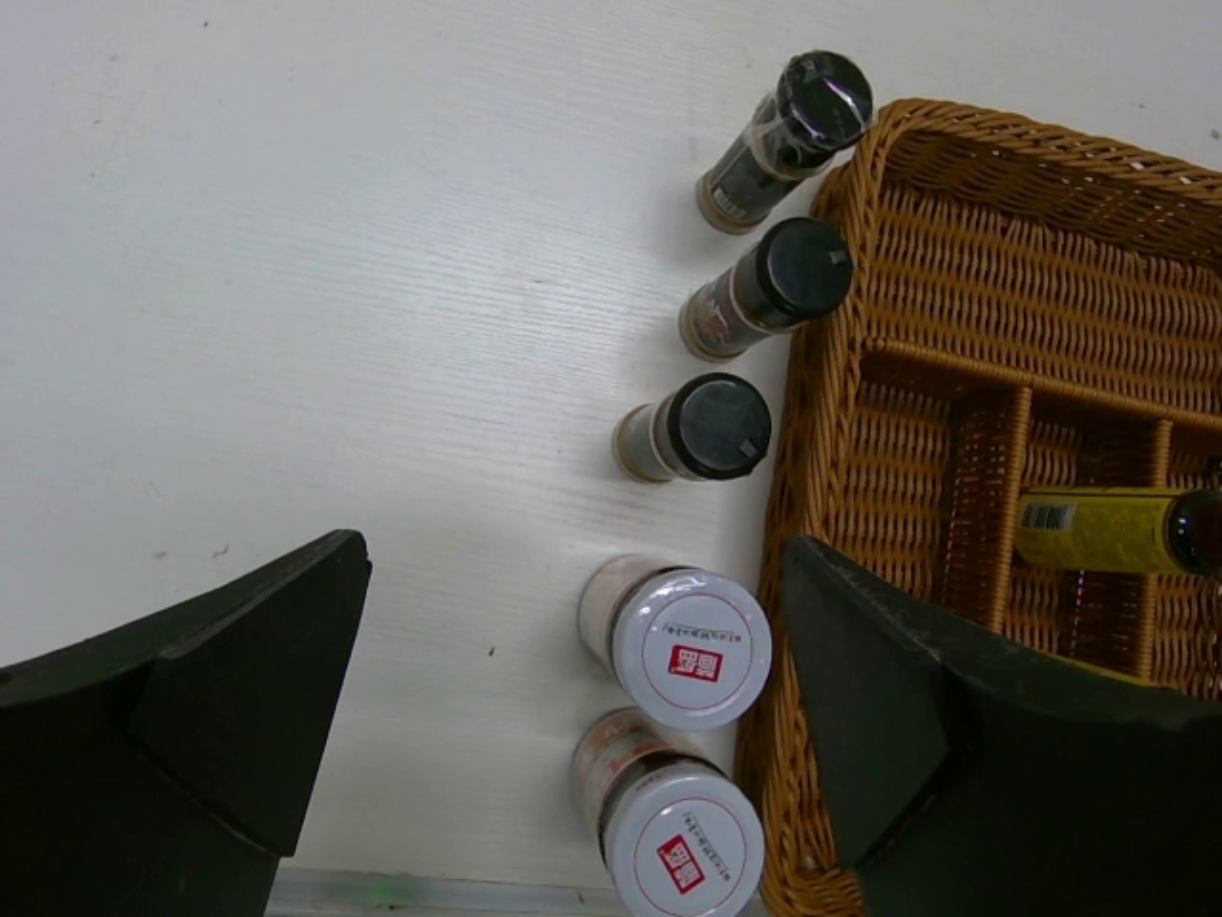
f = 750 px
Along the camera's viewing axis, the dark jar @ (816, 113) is 0.291 meters out.
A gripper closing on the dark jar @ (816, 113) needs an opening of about 0.036 meters.
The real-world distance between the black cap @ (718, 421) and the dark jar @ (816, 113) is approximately 0.129 meters.
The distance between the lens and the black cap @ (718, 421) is 0.278 meters.
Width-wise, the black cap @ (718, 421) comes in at 0.039 meters.
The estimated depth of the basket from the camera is 0.422 meters.
